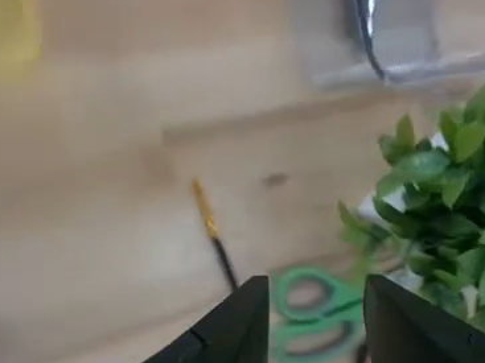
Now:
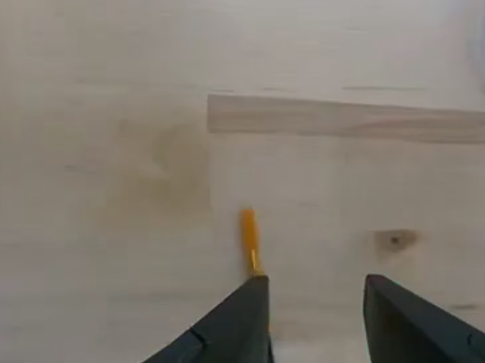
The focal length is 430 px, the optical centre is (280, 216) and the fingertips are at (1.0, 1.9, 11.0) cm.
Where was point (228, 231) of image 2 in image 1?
[184, 191]
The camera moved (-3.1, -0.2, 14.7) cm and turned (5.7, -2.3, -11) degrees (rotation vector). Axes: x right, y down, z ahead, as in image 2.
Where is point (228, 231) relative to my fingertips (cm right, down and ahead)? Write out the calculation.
In image 1: (184, 191)
Lens distortion: small, but there's too little parallax to triangulate reliably
Estimated depth ≈ 13.7 cm
Right of the camera = (x − centre x) × depth / focal length = (228 − 280) × 13.7 / 430 = -1.7 cm
Down from the camera = (y − centre y) × depth / focal length = (231 − 216) × 13.7 / 430 = 0.5 cm
Offset = (right, down, depth) − fingertips = (-1.7, 0.5, 13.7) − (1.0, 1.9, 11.0) = (-2.7, -1.4, 2.7) cm
Between the fingers? no
